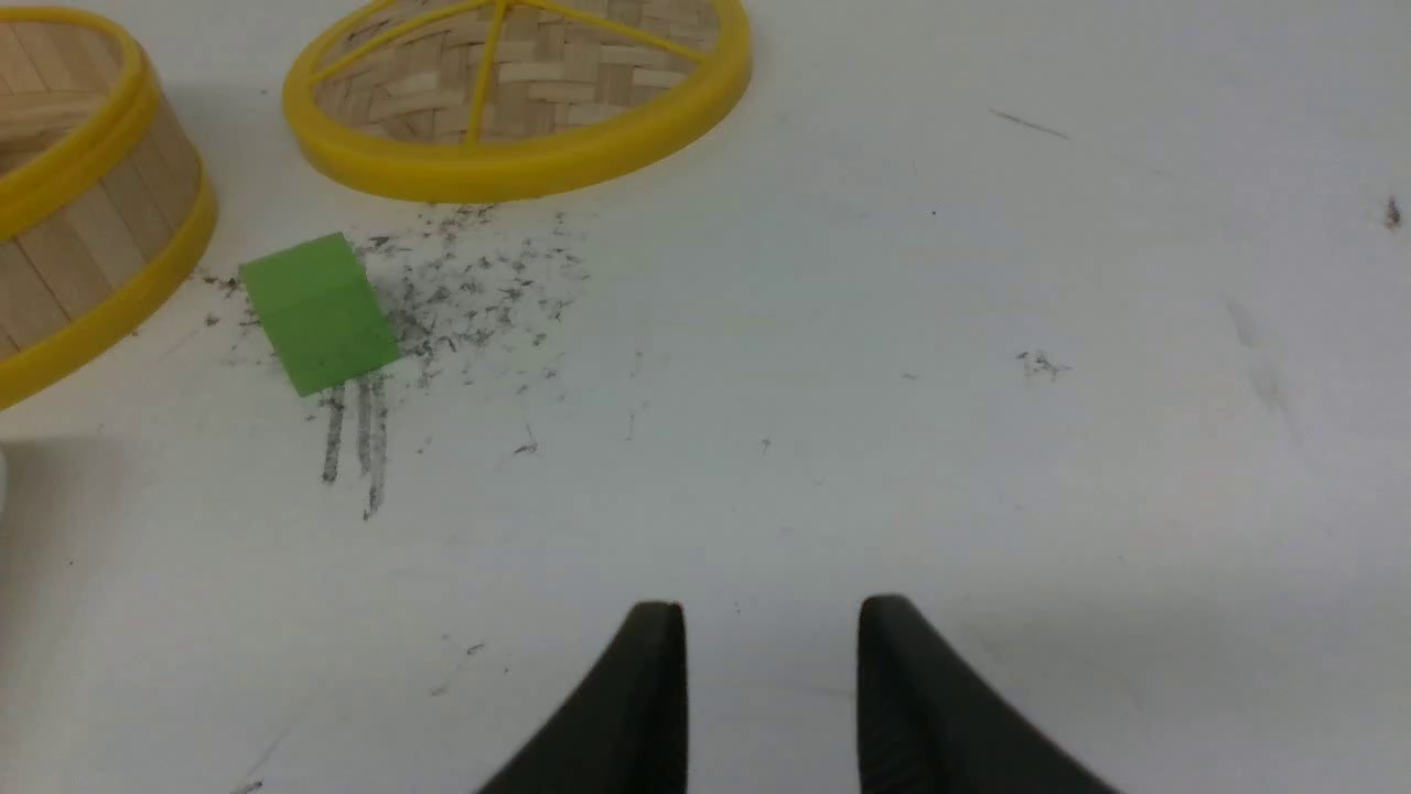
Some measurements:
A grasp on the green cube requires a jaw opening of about 3 centimetres.
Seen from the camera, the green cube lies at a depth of 31 centimetres.
